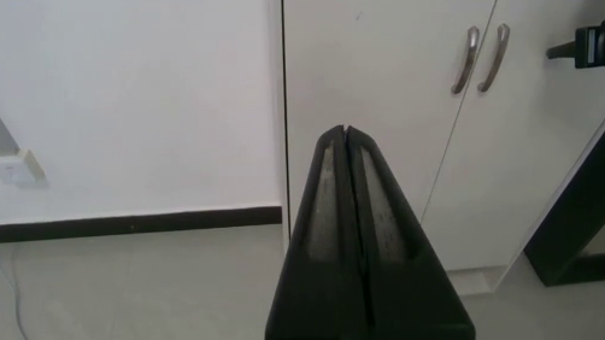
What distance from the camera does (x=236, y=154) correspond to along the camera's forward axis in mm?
868

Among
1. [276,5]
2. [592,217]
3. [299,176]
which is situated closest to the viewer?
[276,5]

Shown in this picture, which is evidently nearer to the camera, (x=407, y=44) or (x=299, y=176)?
(x=407, y=44)

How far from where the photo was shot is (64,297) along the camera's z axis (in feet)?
2.96

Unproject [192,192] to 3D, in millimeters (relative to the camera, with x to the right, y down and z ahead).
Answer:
(-258, 51, 938)

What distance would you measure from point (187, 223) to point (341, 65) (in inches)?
27.73

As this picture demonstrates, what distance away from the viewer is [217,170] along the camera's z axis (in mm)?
895

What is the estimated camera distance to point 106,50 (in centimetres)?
66.4

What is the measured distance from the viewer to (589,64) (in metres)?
0.39

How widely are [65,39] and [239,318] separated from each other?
0.64 metres

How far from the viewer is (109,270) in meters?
0.94

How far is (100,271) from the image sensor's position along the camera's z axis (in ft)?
3.08

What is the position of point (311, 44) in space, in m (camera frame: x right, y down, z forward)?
(0.009, -0.129, 0.402)

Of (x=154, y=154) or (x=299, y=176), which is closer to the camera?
(x=299, y=176)

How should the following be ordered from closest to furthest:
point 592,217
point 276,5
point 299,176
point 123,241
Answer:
point 276,5
point 299,176
point 592,217
point 123,241

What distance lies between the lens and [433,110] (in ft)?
1.65

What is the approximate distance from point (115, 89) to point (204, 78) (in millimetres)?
161

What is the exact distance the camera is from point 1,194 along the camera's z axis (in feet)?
2.86

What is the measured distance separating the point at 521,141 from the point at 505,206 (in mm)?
162

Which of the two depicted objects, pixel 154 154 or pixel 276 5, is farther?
pixel 154 154

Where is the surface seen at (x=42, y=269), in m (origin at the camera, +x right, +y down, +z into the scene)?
(-0.605, 0.231, 0.942)

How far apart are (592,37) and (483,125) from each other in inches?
6.98

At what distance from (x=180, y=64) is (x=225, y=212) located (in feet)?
1.36
